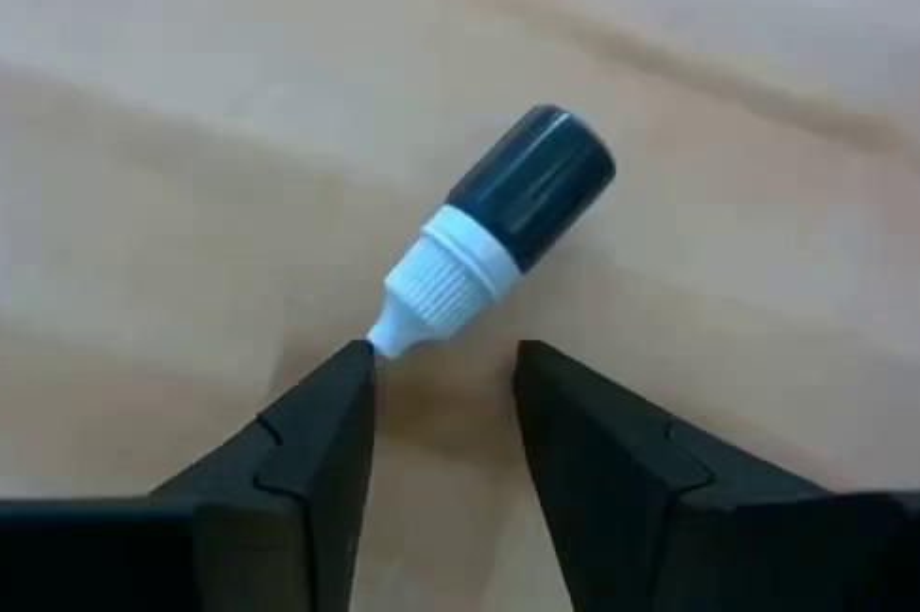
how much to move the arm left or right and up or down so it lines up with the small bottle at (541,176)
A rough figure will do. Write numbers in words.
Right one centimetre / up four centimetres.
